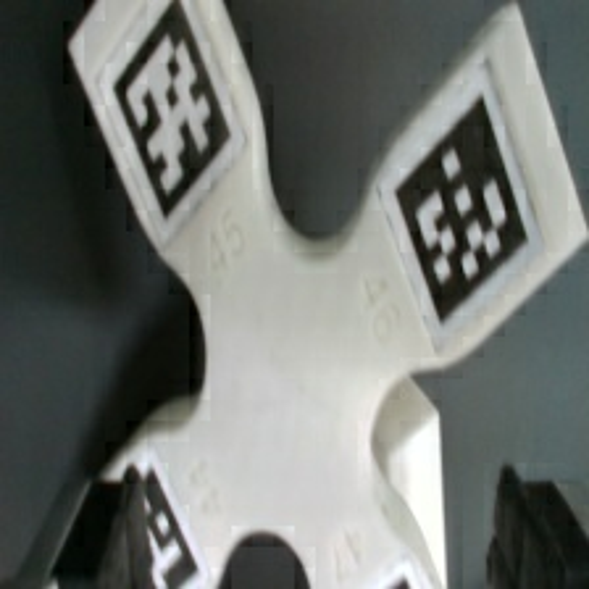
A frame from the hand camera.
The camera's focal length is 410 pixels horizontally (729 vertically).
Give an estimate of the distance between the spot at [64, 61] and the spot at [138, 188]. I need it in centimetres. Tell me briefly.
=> Close to 2.8 centimeters.
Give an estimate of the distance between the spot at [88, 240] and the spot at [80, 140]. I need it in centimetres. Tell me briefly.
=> Close to 1.5 centimeters.
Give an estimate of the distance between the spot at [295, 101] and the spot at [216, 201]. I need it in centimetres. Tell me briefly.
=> Close to 4.3 centimeters.
